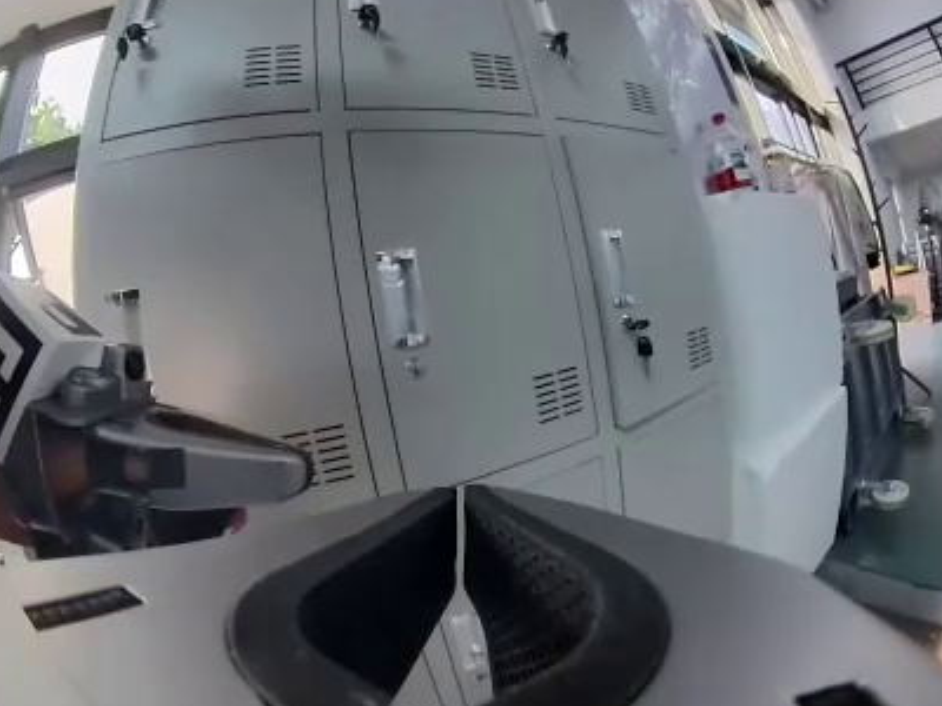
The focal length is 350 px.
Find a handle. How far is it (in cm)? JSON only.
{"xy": [394, 264], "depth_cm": 37.2}
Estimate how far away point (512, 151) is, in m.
0.436
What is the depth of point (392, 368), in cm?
36.2
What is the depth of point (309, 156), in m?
0.347
